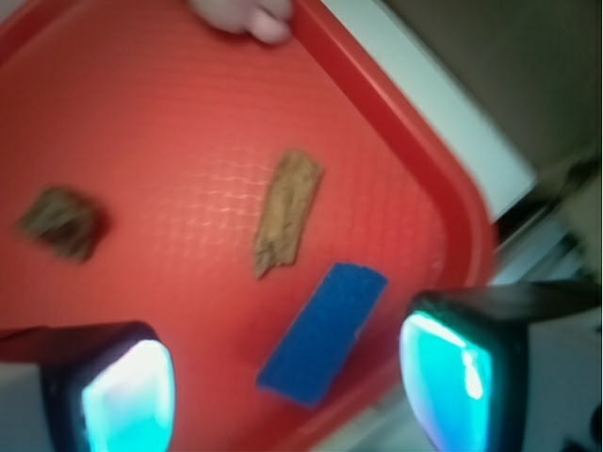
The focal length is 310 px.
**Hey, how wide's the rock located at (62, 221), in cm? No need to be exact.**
approx. 3cm

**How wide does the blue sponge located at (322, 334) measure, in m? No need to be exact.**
approx. 0.03m

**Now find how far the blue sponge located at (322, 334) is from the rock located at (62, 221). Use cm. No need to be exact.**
approx. 13cm

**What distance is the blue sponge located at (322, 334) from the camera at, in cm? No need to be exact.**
approx. 14cm

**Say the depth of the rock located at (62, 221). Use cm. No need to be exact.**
approx. 13cm

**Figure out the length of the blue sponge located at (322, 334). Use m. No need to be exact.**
approx. 0.07m

